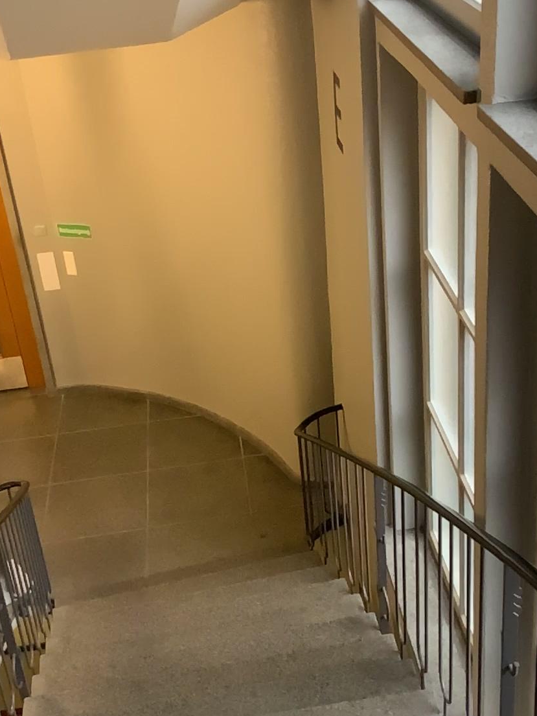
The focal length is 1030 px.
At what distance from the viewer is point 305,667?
4.39m

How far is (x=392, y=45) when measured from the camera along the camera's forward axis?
414cm

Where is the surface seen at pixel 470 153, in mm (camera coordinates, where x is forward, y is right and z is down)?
(3103, 617, -625)

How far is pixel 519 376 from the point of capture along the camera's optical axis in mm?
3285

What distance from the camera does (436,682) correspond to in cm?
371

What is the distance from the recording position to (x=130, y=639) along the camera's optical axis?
499 cm

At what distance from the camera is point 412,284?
4734mm

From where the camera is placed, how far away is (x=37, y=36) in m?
4.58

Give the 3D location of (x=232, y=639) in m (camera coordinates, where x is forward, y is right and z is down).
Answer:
(4.88, -0.17, 1.32)

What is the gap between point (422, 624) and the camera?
405 centimetres

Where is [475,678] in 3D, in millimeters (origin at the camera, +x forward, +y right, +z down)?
(3180, 639, 985)

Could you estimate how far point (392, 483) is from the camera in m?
4.39
